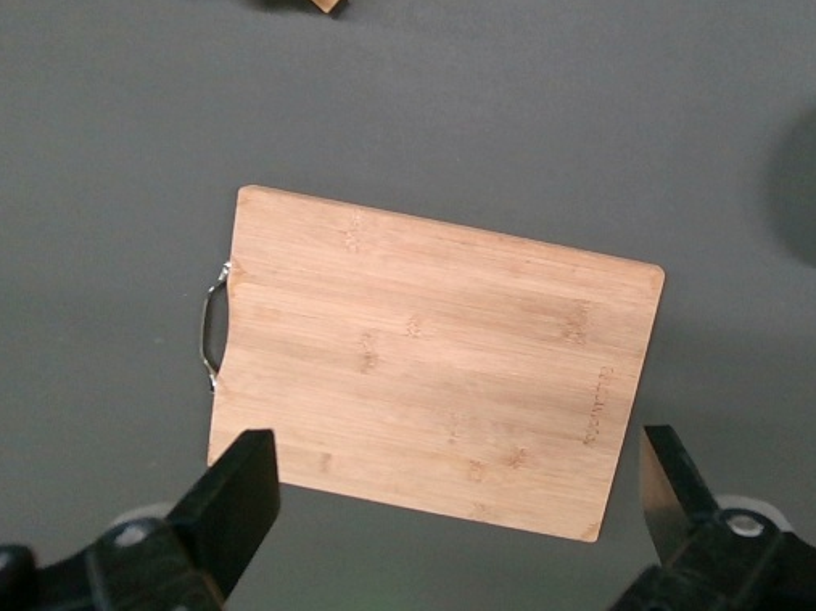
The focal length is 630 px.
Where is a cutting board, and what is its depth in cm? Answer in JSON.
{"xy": [443, 369], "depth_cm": 50.0}
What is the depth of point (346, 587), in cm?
54.5
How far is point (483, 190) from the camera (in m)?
0.48
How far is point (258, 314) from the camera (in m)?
0.49
